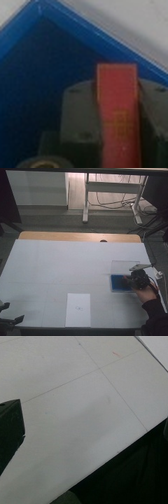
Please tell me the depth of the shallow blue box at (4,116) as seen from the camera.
13.1 centimetres
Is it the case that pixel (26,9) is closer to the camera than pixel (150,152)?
nope
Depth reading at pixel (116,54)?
14.2 centimetres
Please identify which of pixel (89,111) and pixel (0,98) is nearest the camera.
pixel (89,111)
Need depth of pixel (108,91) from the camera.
9.7 centimetres
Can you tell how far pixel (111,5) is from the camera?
17.1 centimetres
